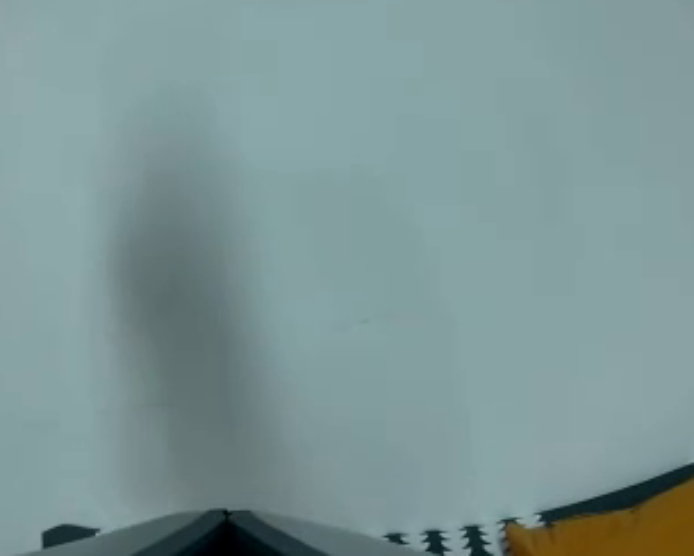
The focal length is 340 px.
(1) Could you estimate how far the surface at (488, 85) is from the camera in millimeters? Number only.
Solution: 441
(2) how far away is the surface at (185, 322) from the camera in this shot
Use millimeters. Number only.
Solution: 454
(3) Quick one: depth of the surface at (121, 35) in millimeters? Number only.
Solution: 430
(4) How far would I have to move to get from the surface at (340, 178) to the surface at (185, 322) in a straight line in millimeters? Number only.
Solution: 292
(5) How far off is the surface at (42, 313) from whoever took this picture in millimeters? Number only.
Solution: 445
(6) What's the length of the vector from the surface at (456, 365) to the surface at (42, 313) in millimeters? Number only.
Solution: 678
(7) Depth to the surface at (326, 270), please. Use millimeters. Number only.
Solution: 452
